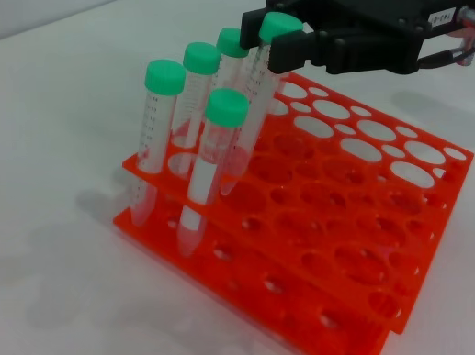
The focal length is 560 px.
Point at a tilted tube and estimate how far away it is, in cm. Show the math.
Pixel: (277, 26)
Edge pixels: (230, 174), (286, 14)
Apparent span = sqrt((286 - 230)^2 + (174 - 14)^2) = 170 px
Physical span ≈ 9.9 cm
Depth = focal length * physical span / apparent span = 560 * 9.9 / 170 = 32.6 cm
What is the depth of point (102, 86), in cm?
49.1
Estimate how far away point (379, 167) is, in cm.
38.9
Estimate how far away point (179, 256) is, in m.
0.335
